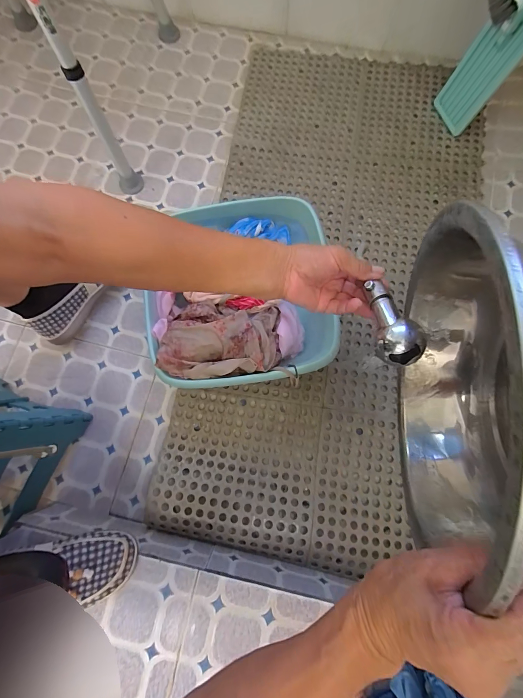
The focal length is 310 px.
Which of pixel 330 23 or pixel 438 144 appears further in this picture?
pixel 330 23

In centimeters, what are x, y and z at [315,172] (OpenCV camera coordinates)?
(12.6, -40.8, 72.6)

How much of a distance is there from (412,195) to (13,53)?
1.120 m

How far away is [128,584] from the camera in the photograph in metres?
0.452

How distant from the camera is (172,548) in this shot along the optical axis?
0.501 meters

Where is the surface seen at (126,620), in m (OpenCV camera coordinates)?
(-0.193, 0.388, 0.447)

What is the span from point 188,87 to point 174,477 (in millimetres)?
925

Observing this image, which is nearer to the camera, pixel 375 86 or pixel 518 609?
pixel 518 609

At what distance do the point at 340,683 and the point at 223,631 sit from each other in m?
0.288

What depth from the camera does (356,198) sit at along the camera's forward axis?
71.1 cm

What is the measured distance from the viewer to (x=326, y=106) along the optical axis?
776mm

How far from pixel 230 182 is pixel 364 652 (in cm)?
80.2

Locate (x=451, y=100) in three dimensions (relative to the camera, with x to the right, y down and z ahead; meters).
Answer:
(0.442, -0.578, 0.729)

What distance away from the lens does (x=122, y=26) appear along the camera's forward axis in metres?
0.857

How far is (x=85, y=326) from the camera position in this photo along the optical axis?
659mm

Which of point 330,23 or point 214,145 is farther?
point 330,23

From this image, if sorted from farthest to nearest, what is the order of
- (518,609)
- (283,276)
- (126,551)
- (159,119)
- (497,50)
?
(159,119) > (497,50) > (126,551) > (283,276) > (518,609)

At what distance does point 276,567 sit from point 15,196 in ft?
1.960

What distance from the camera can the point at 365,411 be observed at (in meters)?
0.595

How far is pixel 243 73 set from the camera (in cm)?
80.0

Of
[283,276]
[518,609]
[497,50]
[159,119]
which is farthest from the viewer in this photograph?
[159,119]

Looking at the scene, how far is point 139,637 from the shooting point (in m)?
0.443

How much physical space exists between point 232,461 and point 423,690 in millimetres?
379
